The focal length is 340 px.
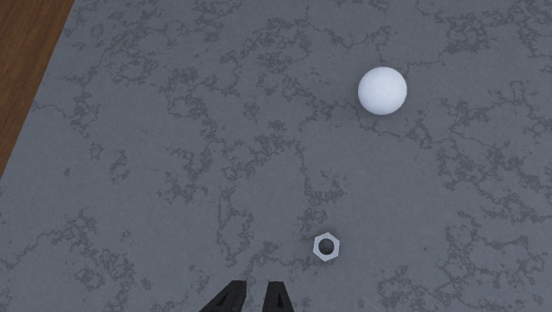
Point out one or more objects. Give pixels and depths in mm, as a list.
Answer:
- ball [382, 91]: 372 mm
- nut [321, 239]: 359 mm

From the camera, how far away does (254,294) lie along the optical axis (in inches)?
14.22

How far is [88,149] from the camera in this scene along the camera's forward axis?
0.457 meters

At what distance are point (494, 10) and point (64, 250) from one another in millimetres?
630

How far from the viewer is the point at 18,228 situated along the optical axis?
1.403 ft

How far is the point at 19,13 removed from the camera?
1642 millimetres

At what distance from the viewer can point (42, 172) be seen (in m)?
0.453

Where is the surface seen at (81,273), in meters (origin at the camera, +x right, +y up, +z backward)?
(-0.212, -0.128, -0.396)

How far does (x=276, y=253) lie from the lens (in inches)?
14.70

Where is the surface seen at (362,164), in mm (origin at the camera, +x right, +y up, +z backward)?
(103, -9, -397)

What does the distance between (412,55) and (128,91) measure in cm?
39.2

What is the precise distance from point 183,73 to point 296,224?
0.265m

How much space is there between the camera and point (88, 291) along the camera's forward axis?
387 mm

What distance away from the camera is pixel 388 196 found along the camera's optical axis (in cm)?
37.9
